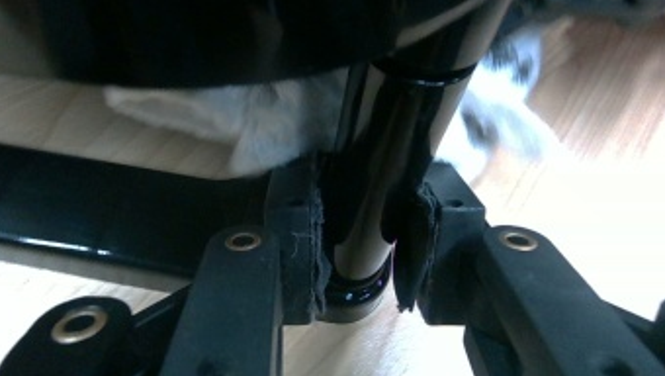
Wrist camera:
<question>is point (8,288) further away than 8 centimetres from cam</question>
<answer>yep</answer>
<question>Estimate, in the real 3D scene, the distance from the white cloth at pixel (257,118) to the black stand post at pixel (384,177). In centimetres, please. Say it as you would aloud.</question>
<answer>six centimetres</answer>
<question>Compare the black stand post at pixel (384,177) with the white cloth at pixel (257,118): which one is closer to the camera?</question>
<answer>the black stand post</answer>
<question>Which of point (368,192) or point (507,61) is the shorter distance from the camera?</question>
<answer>point (368,192)</answer>
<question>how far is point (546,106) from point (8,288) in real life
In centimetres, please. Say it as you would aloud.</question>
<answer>eighteen centimetres</answer>
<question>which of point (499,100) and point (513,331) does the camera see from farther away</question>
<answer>point (499,100)</answer>
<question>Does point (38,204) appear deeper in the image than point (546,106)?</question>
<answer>nope</answer>
